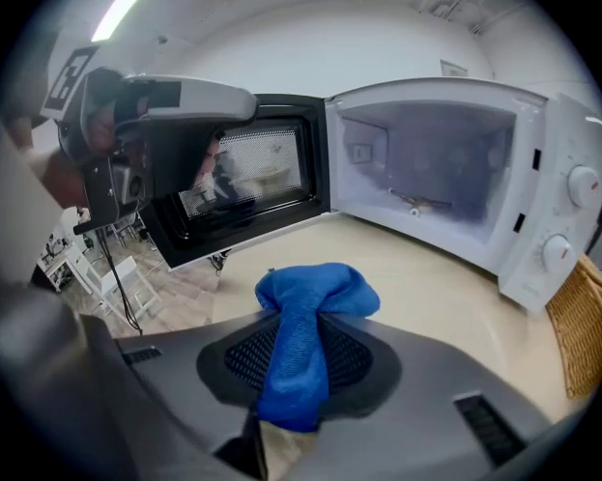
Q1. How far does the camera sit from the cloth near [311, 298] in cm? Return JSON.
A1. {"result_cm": 9.8}

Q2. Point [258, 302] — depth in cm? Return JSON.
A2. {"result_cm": 16.5}

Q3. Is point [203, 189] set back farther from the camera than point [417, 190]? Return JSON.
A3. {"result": false}

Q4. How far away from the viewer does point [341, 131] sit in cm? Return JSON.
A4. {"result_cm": 24.3}

